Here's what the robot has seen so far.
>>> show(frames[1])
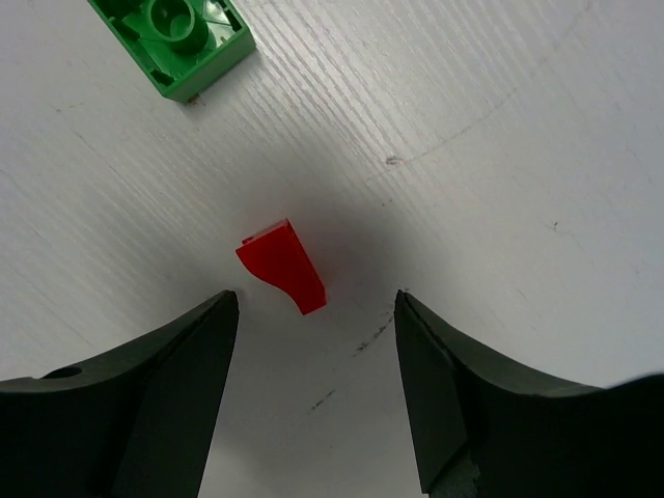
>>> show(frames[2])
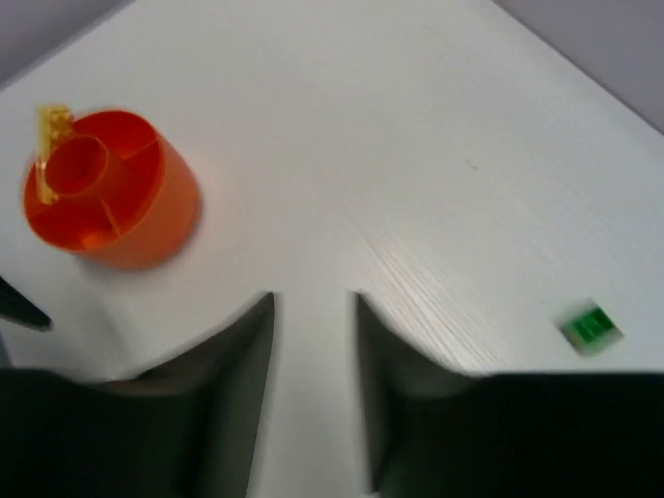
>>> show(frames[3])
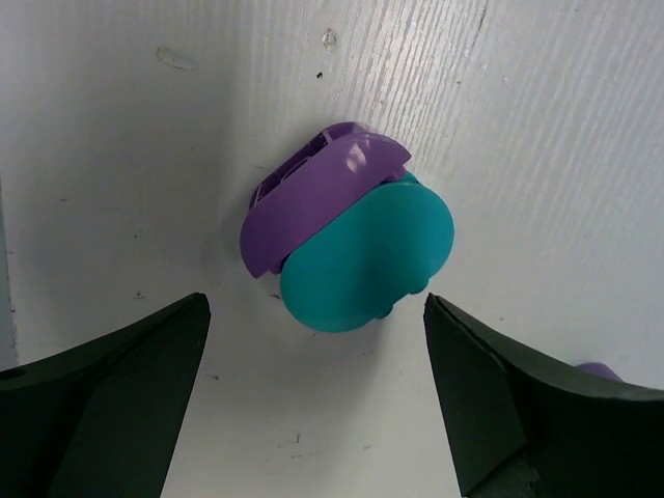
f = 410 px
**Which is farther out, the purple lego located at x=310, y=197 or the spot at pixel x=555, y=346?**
The more distant is the spot at pixel x=555, y=346.

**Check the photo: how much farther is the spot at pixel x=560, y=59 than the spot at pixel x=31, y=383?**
It's 79 millimeters farther away.

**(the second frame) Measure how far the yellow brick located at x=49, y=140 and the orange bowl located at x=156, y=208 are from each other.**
The distance is about 122 millimeters.

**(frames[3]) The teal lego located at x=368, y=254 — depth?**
The depth is 132 millimeters.

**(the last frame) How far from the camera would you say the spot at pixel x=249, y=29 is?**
132 millimeters.

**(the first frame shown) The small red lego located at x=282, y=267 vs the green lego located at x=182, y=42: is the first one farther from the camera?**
Yes.

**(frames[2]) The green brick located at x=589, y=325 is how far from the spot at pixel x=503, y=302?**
76 millimeters

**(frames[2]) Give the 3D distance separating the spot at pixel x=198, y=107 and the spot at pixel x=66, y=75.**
214 millimeters or so.

